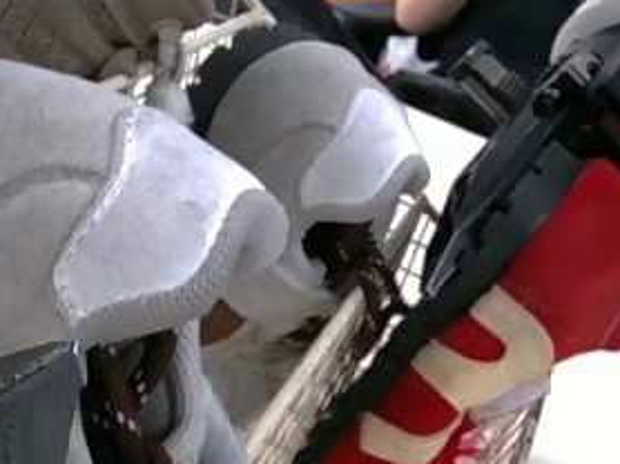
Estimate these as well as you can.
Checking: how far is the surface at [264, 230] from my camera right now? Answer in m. About 0.145 m.
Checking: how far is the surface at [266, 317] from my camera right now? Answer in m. About 0.246 m.
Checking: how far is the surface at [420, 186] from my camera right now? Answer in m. About 0.243 m.
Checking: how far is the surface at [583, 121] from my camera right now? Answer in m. About 0.254 m.
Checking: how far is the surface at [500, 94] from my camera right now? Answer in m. About 0.290 m.
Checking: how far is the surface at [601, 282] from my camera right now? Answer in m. About 0.234 m.
